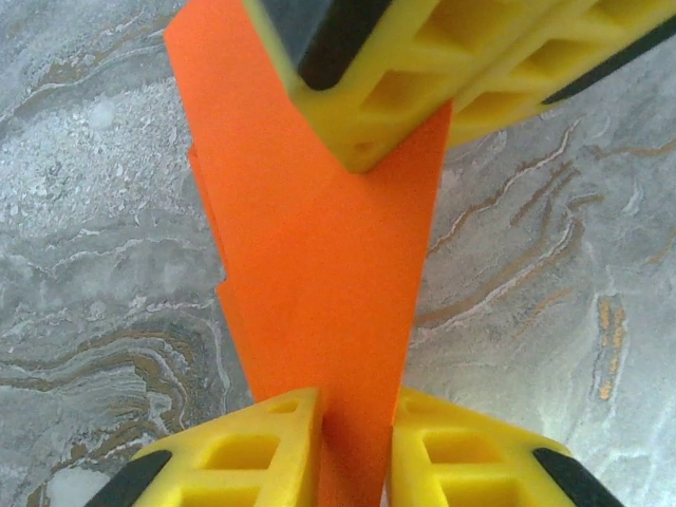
range to the narrow folded bright orange paper near x=317, y=264: 9 centimeters.
direct distance the point at x=75, y=147–the point at x=592, y=171: 17 centimeters.
real distance the narrow folded bright orange paper near x=317, y=264 to the point at x=517, y=223: 5 centimeters.
the point at x=75, y=147 range from camera: 15 centimeters.
